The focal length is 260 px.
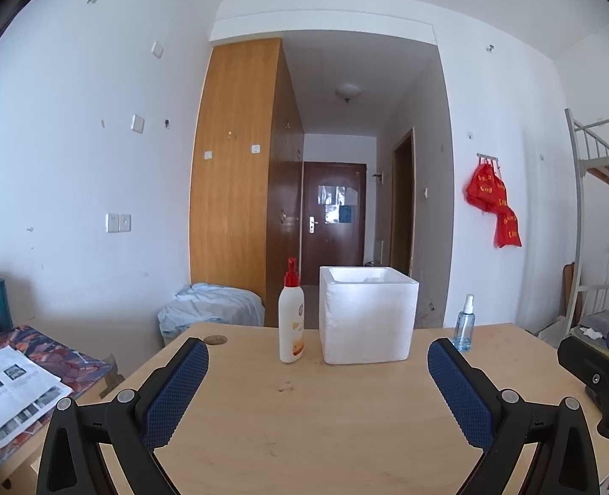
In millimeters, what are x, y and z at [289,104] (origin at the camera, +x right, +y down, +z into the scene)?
(-165, -1450, 2353)

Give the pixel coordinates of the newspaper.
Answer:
[15, 392]

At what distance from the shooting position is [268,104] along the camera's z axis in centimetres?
167.3

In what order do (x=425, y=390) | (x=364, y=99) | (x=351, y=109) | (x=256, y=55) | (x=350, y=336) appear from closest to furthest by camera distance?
(x=425, y=390) → (x=350, y=336) → (x=256, y=55) → (x=364, y=99) → (x=351, y=109)

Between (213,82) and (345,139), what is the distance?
9.287ft

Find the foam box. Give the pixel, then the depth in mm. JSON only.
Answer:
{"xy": [369, 314], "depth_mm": 444}

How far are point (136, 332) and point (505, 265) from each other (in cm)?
246.0

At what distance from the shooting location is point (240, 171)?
5.663 feet

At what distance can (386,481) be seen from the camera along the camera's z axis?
180 millimetres

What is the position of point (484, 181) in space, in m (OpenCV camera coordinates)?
(1.194, -0.465, 1.402)

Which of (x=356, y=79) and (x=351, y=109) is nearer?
(x=356, y=79)

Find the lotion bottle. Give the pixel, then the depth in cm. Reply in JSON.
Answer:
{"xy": [291, 314], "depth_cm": 45.5}

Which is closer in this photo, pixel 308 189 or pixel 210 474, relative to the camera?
pixel 210 474

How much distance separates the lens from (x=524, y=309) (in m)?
1.532

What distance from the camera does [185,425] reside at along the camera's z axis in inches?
10.28

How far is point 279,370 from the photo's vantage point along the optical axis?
1.419ft

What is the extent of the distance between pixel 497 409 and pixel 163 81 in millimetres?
1802

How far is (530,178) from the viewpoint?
1.445m

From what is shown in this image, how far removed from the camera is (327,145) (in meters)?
4.114

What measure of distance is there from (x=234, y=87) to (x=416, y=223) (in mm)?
1954
